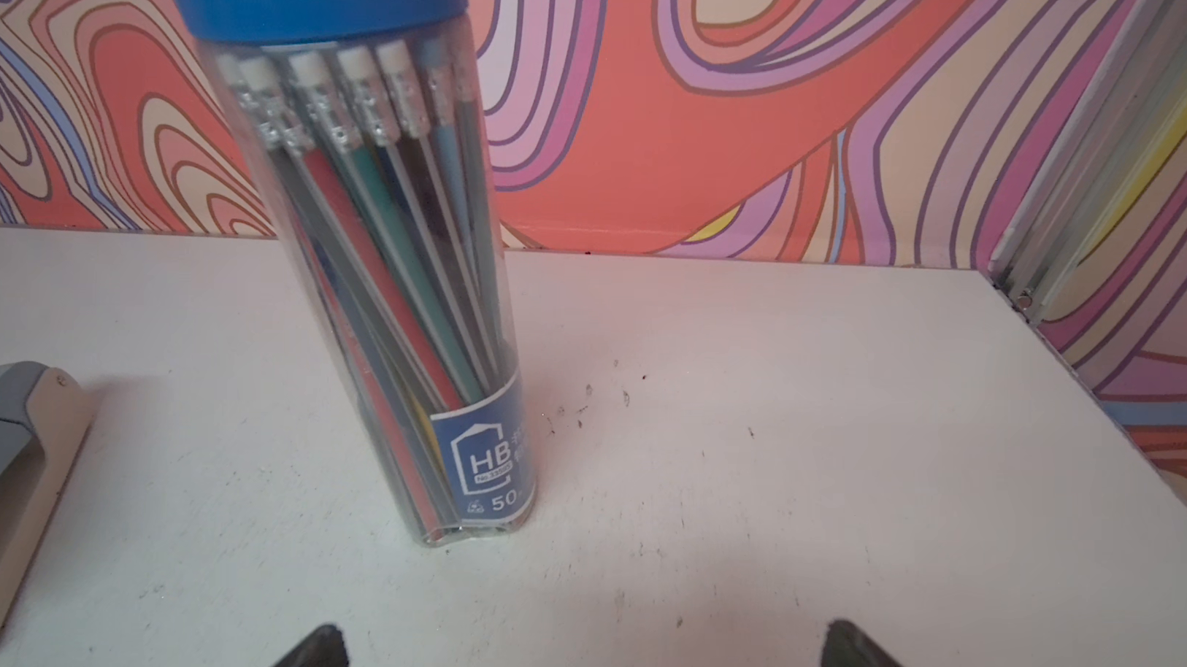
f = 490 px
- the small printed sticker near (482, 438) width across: 35 mm
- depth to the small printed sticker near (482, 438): 195 mm
